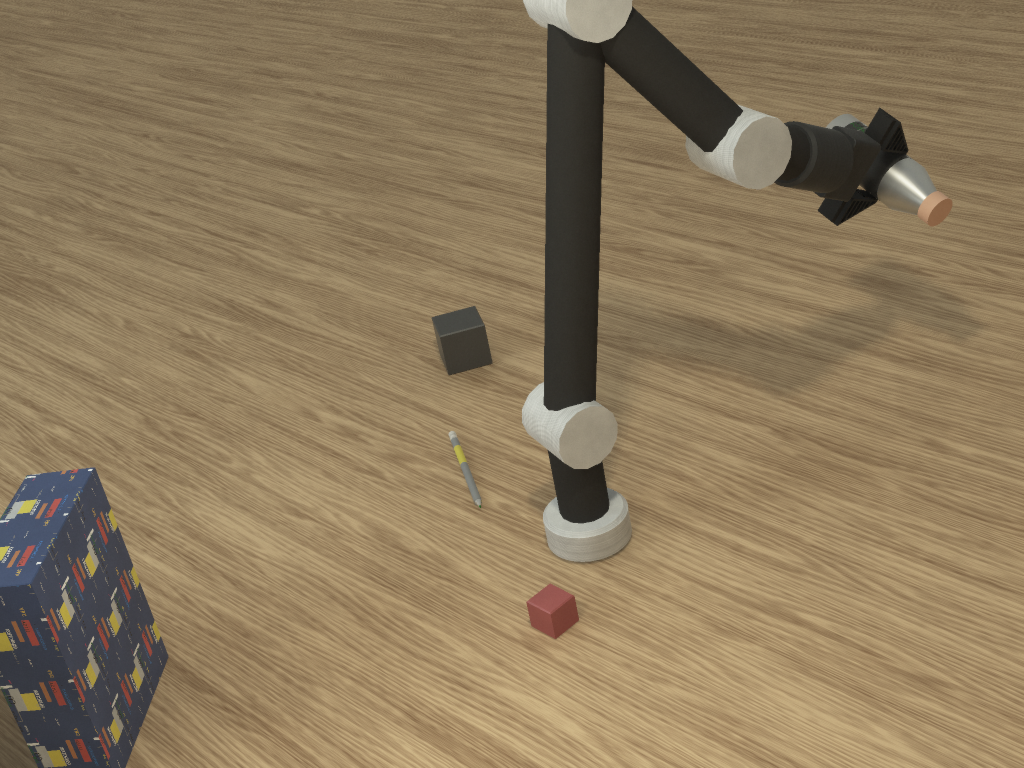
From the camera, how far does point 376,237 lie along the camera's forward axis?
201.2 centimetres

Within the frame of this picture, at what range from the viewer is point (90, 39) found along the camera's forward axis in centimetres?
329.2

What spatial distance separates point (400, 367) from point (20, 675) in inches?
26.57

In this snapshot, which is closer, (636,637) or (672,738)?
(672,738)

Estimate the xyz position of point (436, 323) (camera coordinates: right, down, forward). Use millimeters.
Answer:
(-87, -70, 1633)

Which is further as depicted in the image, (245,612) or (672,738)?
(245,612)

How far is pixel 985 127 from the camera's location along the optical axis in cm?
197.2

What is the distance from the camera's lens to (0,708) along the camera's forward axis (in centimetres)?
125.7

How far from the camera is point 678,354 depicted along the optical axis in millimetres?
1583

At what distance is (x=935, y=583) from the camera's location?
118.5 cm

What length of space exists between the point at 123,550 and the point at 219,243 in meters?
0.96

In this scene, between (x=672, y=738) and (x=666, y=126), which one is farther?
(x=666, y=126)

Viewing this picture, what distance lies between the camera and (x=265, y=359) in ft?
5.73

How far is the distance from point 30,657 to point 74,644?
3.4 cm

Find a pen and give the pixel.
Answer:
(465, 468)

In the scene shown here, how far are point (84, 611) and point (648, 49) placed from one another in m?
0.63

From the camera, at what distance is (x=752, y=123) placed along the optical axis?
3.723 feet

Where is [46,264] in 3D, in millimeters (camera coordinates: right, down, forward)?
(-705, -181, 2141)
